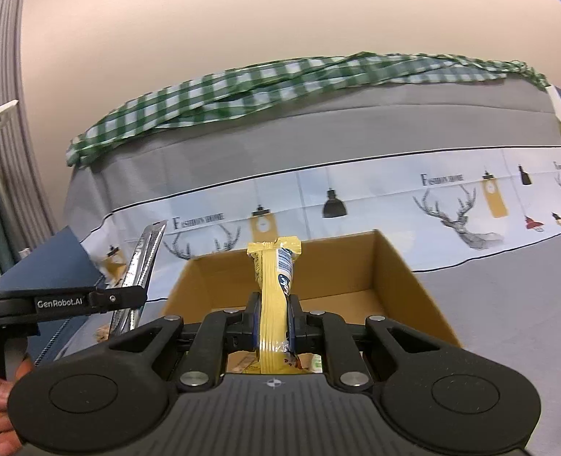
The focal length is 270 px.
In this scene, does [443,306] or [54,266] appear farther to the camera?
[54,266]

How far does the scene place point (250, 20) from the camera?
626mm

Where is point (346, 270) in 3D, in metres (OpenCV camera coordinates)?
(0.101, 0.065, 0.402)

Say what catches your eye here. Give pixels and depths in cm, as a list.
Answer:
- yellow snack bar [274,302]: 12.9 cm

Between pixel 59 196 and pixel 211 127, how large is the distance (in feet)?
2.532

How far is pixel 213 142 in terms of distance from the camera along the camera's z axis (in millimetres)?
615

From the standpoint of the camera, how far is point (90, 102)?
704mm

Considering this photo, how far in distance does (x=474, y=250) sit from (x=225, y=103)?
2.148 ft

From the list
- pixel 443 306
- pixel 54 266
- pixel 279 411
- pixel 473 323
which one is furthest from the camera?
pixel 54 266

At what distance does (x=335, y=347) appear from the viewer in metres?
0.072

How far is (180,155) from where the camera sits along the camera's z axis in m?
0.621

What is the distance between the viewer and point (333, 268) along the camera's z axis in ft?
1.316

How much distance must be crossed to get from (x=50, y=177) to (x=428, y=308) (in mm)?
1259

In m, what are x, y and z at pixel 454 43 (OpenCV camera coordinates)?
(0.572, -0.611, 0.595)

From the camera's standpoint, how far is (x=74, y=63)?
639 mm

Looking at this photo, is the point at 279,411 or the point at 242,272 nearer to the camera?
the point at 279,411

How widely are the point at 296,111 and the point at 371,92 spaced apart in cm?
19.7

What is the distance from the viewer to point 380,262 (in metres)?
0.368
